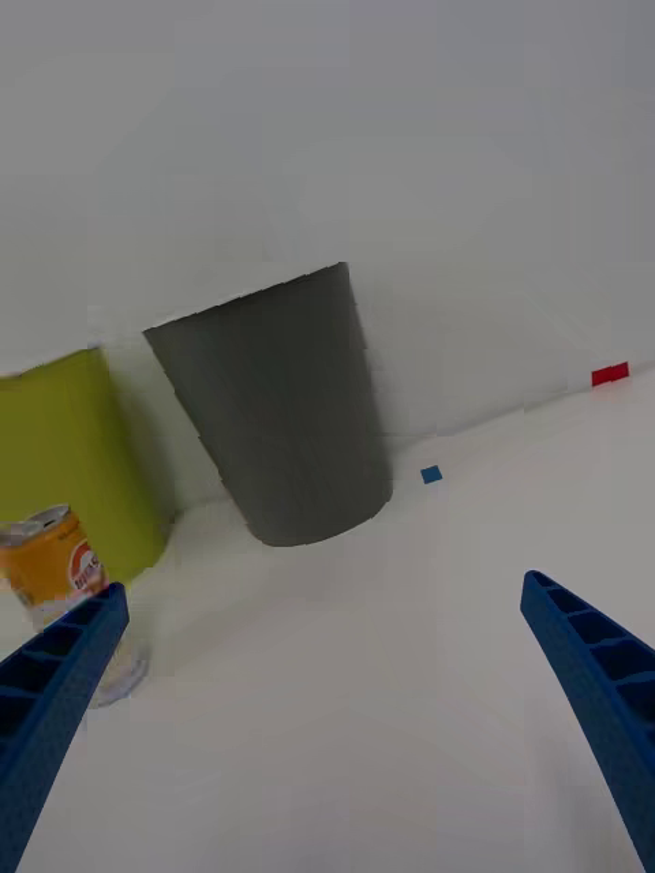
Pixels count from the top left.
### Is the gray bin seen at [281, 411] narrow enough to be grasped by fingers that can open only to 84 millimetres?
No.

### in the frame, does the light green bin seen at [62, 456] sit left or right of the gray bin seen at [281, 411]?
left

